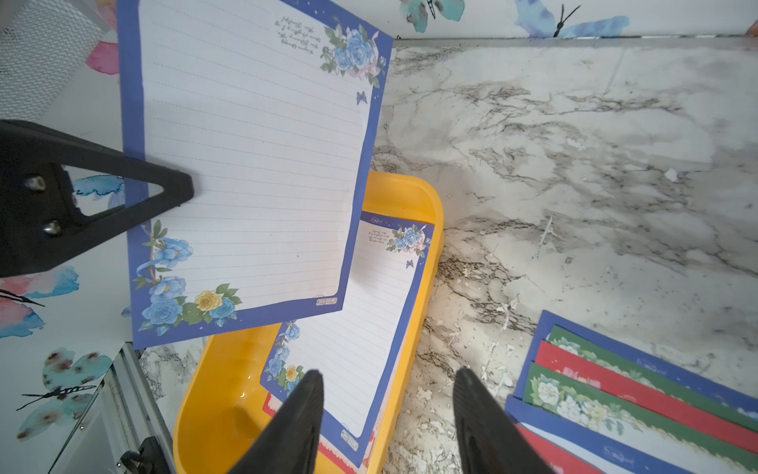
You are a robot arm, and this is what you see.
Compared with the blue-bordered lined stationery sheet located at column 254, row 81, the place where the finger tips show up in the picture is lower.
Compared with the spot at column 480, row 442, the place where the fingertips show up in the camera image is higher.
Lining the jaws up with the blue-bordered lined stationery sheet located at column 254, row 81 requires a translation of 74 mm left and 94 mm up.
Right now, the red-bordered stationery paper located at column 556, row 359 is 216 mm from the gripper tips.
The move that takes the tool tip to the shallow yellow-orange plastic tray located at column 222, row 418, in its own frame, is 200 mm left, 252 mm down and 137 mm forward.
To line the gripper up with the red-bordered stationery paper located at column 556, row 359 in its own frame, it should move 155 mm right and 109 mm down.
